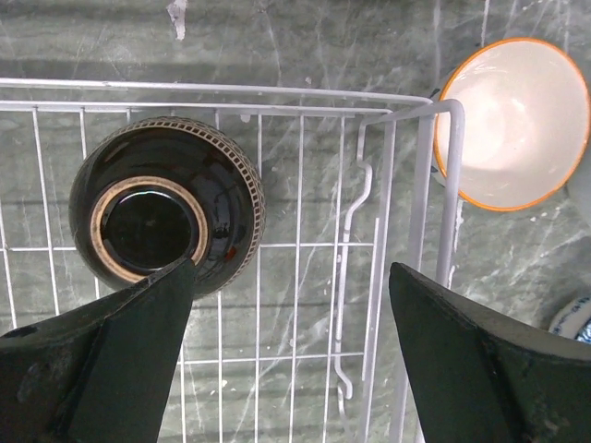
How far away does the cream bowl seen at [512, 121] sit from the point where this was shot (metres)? About 0.265 m.
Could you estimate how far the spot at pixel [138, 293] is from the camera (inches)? Roughly 4.1 in from the viewpoint.
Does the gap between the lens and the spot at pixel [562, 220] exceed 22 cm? Yes.
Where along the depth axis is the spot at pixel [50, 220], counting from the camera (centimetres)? Its depth is about 26.4 cm.
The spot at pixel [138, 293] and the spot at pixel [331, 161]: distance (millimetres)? Best guess: 203 mm.
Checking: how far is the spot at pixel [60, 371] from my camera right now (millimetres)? It's 67 mm away.
